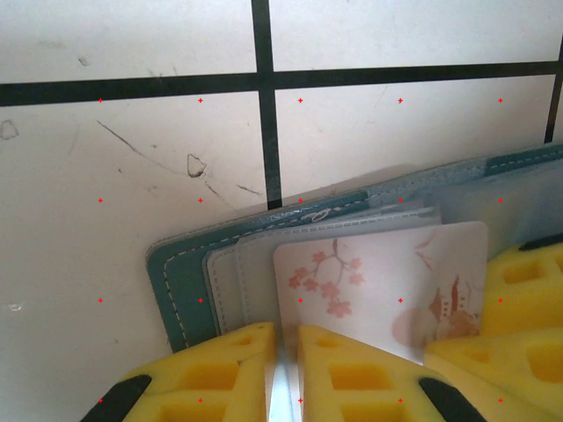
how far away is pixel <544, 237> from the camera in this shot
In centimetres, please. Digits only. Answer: 10.7
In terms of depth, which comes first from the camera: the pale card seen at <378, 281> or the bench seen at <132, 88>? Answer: bench
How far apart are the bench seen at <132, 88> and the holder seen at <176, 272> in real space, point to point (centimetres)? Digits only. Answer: 4.1
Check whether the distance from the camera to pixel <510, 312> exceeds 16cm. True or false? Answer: false
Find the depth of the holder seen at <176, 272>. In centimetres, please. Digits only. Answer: 8.0
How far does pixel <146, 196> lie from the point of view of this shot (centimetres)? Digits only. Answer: 7.7
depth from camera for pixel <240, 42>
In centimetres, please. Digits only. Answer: 7.5
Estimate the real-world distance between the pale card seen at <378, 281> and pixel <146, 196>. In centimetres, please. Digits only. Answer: 6.2
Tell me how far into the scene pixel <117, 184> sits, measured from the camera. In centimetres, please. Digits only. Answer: 7.4
